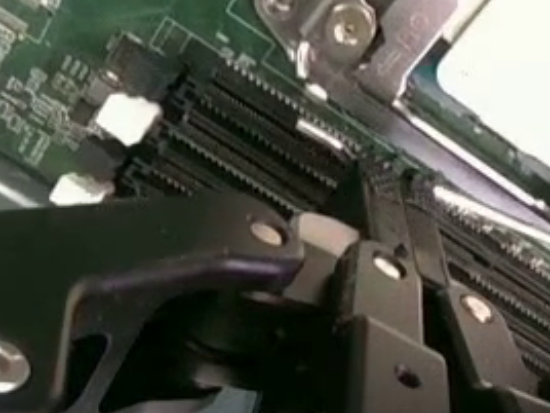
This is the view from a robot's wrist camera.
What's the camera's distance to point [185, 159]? About 166 mm from the camera.
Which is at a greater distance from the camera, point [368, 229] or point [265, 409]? Farther: point [368, 229]
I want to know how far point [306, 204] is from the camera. Roughly 170 mm from the viewpoint.
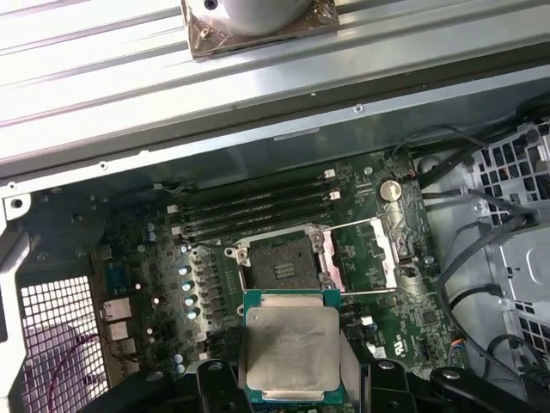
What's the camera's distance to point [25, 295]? About 216 mm from the camera.
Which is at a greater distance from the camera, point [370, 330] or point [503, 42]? Farther: point [503, 42]
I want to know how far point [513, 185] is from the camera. Roughly 287 mm from the viewpoint.
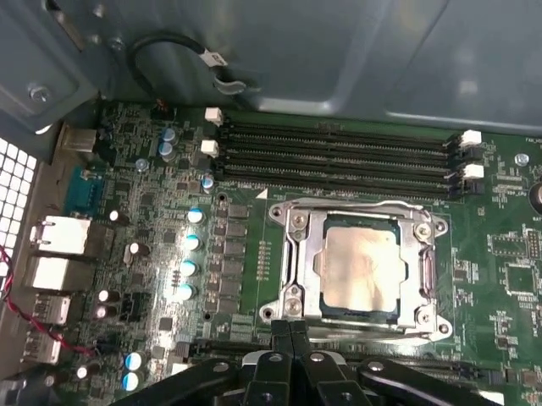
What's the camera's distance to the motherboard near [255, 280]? About 183 mm from the camera.
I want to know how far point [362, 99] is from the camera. Roughly 190 mm from the viewpoint.
